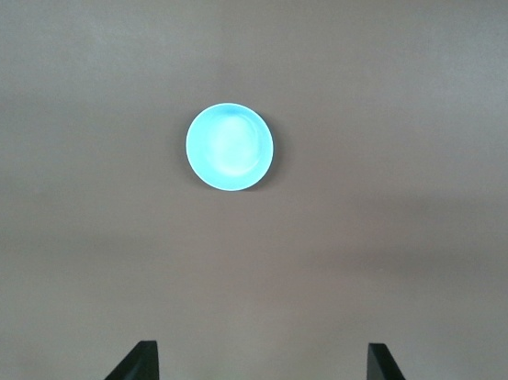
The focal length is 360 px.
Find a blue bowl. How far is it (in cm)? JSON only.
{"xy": [229, 142], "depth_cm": 53.0}
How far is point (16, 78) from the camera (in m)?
0.50
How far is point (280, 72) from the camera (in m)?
0.51
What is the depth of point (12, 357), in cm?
62.8
